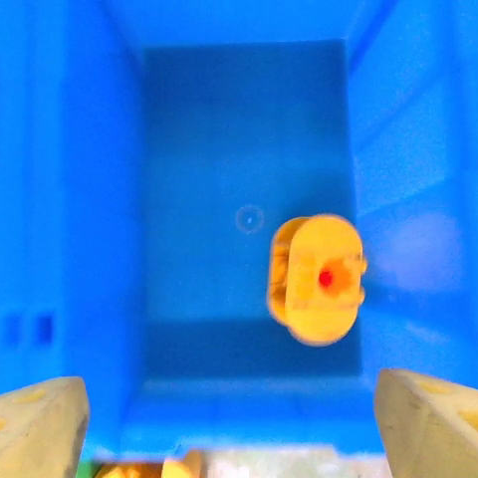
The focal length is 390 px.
After giving the photo a quarter turn to the left, is the gripper above or below the orange lego at pixel [317, 259]? -> below
Would the orange lego at pixel [317, 259] appear on the left or right if this photo were shown unmirrored? -> right
